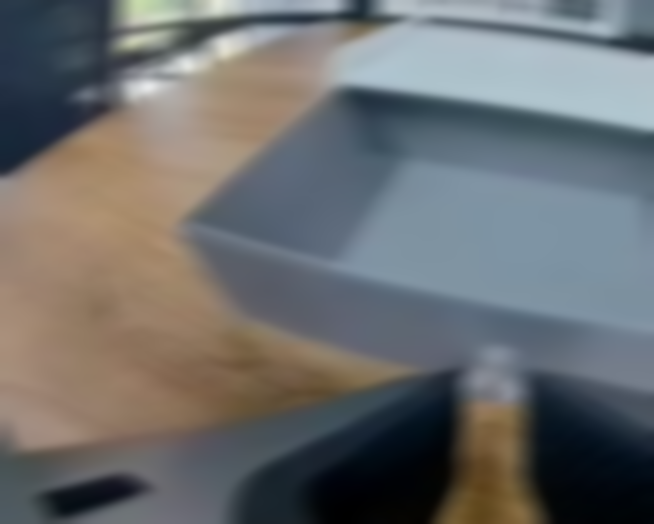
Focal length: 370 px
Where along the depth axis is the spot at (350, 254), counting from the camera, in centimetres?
About 16.6cm.
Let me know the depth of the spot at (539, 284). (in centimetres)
Depth: 13.2cm.
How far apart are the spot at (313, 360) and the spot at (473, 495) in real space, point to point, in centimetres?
~8.1cm
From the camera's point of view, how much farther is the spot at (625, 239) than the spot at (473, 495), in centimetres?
Roughly 2.0cm.
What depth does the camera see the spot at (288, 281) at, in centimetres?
Roughly 13.3cm.
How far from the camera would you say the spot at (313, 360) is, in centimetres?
It's roughly 16.3cm from the lens.
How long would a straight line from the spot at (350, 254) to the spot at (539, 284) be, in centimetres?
About 8.1cm.
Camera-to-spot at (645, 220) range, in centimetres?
I'd estimate 13.9cm.
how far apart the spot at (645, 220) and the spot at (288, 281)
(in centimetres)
Around 17.1cm.
